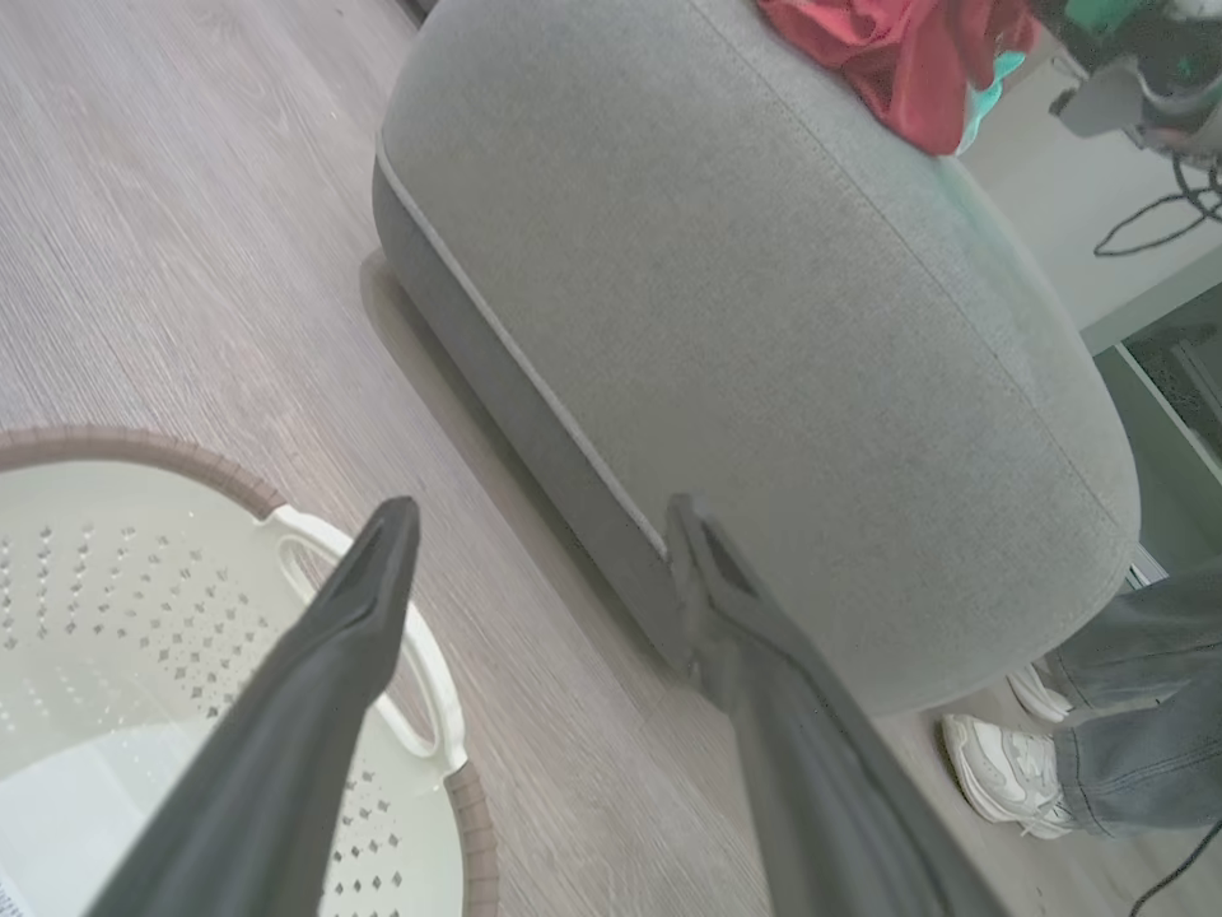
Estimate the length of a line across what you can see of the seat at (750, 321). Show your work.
True size ≈ 35.1 cm
Edge pixels: (533, 476), (964, 170)
Apparent size = sqrt((964 - 533)^2 + (476 - 170)^2) = 529 px
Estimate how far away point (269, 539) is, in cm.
23.8
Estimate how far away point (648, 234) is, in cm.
38.6
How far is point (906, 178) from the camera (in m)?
0.35
